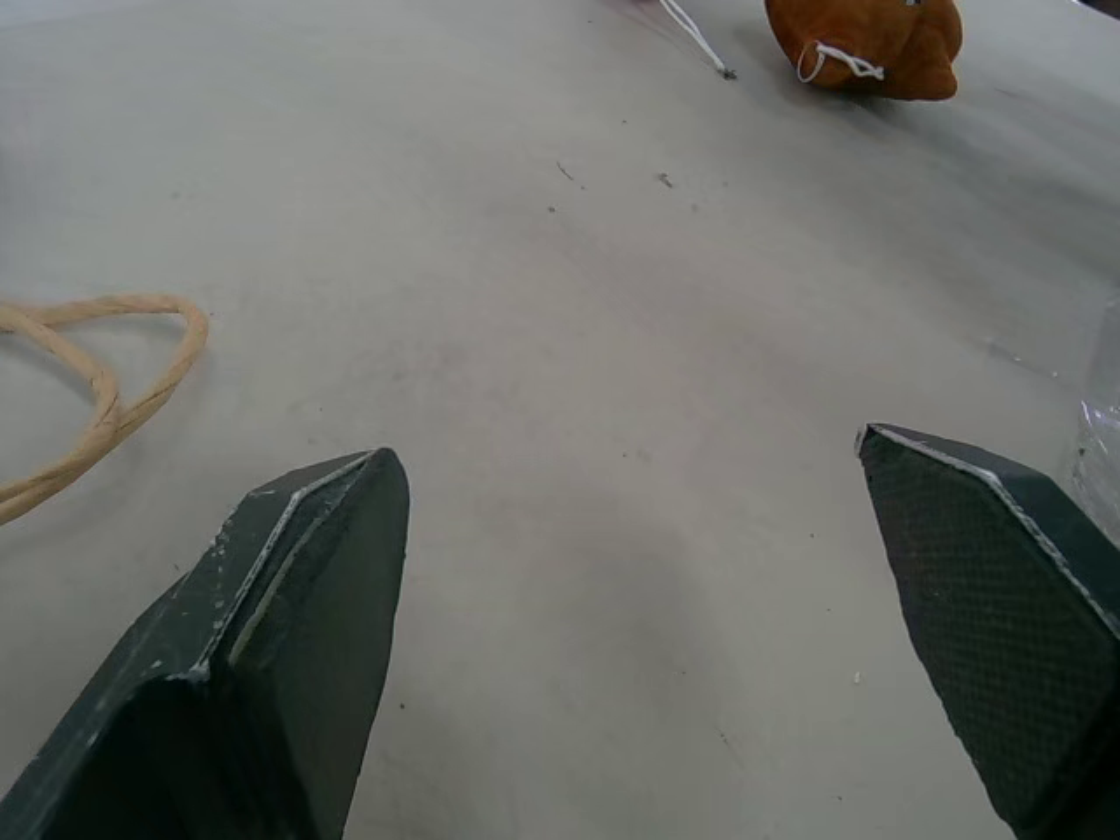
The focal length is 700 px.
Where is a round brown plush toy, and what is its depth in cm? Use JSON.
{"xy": [884, 48], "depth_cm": 29.5}
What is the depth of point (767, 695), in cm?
12.3
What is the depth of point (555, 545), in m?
0.134
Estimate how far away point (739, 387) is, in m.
0.176
